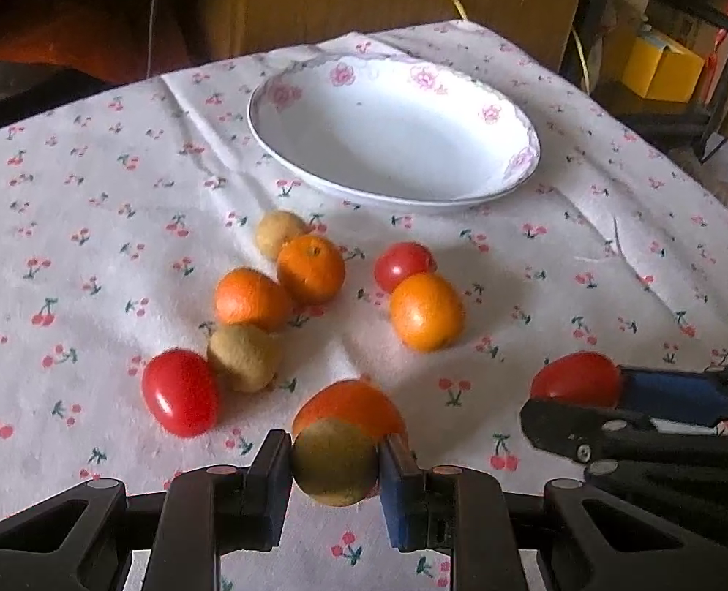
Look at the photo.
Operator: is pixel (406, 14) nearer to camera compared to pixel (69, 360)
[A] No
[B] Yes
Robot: [A]
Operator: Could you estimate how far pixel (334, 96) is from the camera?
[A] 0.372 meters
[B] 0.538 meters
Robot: [A]
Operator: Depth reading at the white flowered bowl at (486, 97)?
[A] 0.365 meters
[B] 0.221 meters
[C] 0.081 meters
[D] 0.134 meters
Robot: [A]
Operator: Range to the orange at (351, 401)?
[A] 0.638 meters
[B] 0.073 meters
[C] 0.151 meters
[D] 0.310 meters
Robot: [C]
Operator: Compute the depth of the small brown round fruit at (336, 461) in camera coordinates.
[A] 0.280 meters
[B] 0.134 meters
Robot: [B]
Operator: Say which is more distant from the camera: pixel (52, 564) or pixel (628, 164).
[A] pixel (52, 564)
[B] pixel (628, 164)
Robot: [B]
